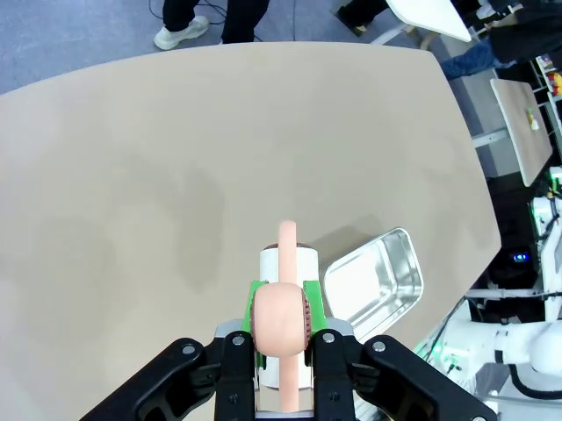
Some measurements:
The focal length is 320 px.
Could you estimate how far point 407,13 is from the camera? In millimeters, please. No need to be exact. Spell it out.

seven hundred seventy-nine millimetres

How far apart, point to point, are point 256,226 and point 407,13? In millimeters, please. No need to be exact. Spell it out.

eight hundred forty millimetres

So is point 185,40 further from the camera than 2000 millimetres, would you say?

no

